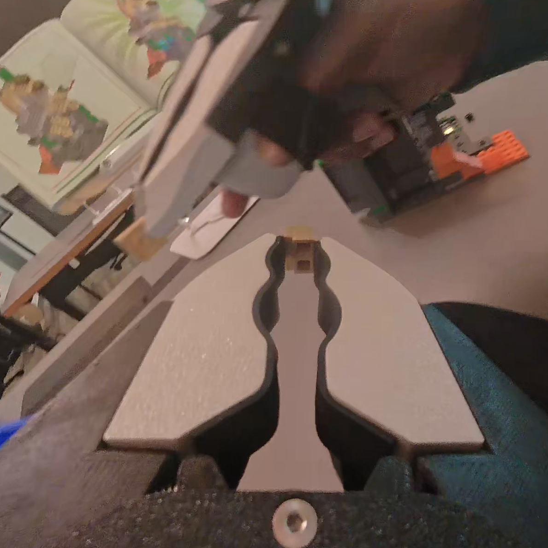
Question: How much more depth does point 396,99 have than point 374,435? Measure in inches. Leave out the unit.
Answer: 4.4

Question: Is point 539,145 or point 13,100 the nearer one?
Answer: point 539,145

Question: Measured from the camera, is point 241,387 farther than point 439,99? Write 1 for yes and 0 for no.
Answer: 0

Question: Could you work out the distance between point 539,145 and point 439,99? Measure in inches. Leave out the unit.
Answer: 3.5

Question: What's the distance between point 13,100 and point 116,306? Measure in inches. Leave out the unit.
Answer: 12.6

